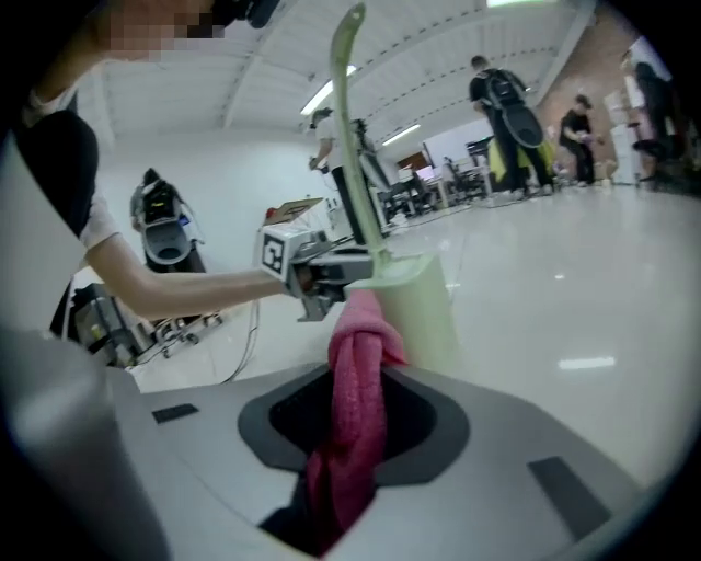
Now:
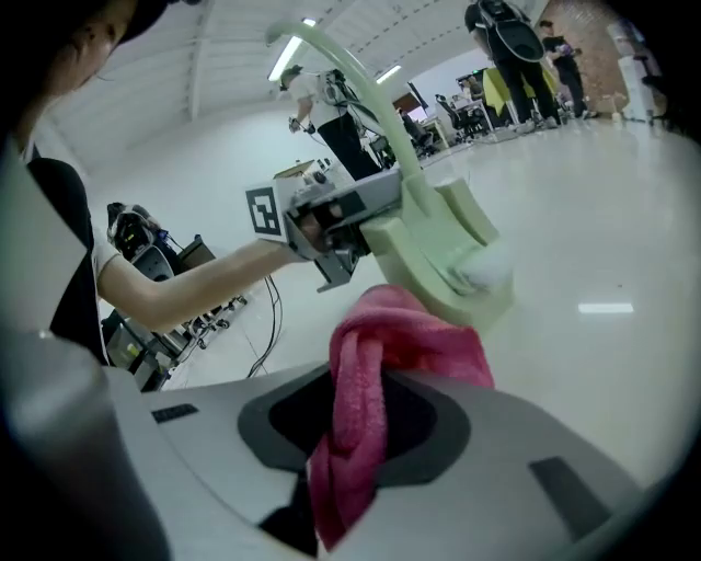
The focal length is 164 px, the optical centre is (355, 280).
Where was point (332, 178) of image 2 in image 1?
[335, 218]
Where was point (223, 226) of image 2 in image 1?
[222, 237]
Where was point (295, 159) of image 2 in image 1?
[306, 193]
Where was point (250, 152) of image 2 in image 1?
[266, 175]
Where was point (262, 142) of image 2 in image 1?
[280, 169]
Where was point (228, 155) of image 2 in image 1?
[246, 171]
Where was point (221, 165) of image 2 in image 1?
[237, 179]
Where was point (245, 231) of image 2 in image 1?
[242, 248]
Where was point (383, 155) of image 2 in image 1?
[387, 205]
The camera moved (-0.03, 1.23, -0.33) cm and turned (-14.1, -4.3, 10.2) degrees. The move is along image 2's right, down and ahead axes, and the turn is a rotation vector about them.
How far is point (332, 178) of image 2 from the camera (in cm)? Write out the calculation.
In image 1: (335, 218)
Lens distortion: too large to triangulate
Depth by eye ≈ 300.9 cm
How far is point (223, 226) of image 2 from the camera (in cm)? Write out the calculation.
In image 1: (222, 237)
Lens distortion: too large to triangulate
Depth by eye ≈ 189.8 cm
